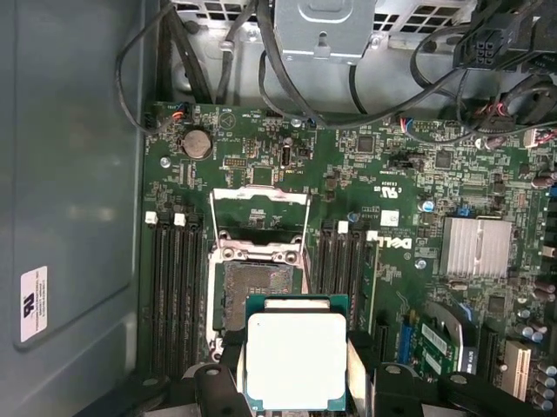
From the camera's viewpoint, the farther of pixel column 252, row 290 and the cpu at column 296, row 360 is pixel column 252, row 290.
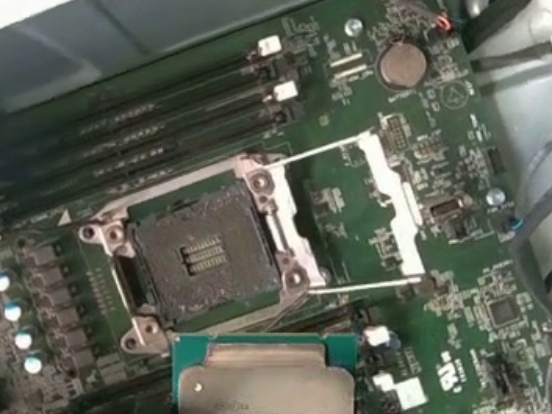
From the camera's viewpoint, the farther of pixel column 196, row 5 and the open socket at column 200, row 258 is the open socket at column 200, row 258.
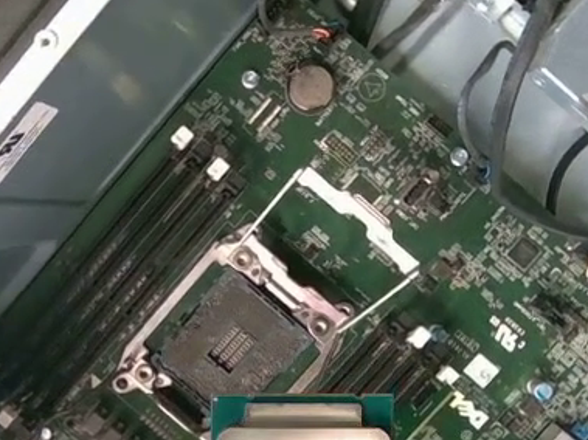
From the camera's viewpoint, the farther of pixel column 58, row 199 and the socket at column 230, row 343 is the socket at column 230, row 343.
